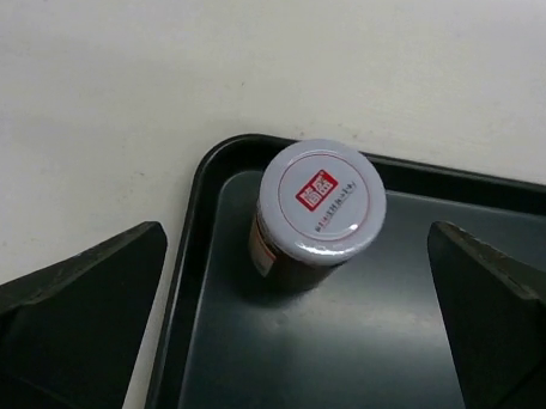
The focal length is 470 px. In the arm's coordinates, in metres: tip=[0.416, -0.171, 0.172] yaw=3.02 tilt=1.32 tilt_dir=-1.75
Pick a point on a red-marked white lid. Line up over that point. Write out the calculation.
Red-marked white lid: at (322, 193)
Where the gripper would land: (247, 310)
Offset right in the picture ≈ 0.023 m
Offset up in the picture ≈ 0.039 m
Picture right, in the arm's axes = (cos(yaw), sin(yaw)) = (cos(3.02), sin(3.02)) = (-0.993, 0.121)
Picture up, in the arm's axes = (-sin(yaw), cos(yaw)) = (-0.121, -0.993)
Move = offset right × picture right + offset up × picture up = 0.023 × (-0.993, 0.121) + 0.039 × (-0.121, -0.993) = (-0.028, -0.036) m
Target = tip + move = (0.416, -0.171) + (-0.028, -0.036) = (0.388, -0.207) m
Distance to move = √((-0.028)² + (-0.036)²) = 0.046 m
Lined up before moving (within 0.02 m)? 0.046 ≥ 0.02, so no
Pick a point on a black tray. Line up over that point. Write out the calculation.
Black tray: at (338, 371)
Where the gripper would land: (247, 310)
Offset right in the picture ≈ 0.057 m
Offset up in the picture ≈ -0.034 m
Picture right, in the arm's axes = (cos(yaw), sin(yaw)) = (cos(3.02), sin(3.02)) = (-0.993, 0.121)
Picture up, in the arm's axes = (-sin(yaw), cos(yaw)) = (-0.121, -0.993)
Move = offset right × picture right + offset up × picture up = 0.057 × (-0.993, 0.121) + (-0.034) × (-0.121, -0.993) = (-0.052, 0.041) m
Target = tip + move = (0.416, -0.171) + (-0.052, 0.041) = (0.364, -0.130) m
Distance to move = √((-0.052)² + 0.041²) = 0.066 m
Lined up before moving (within 0.02 m)? 0.066 ≥ 0.02, so no
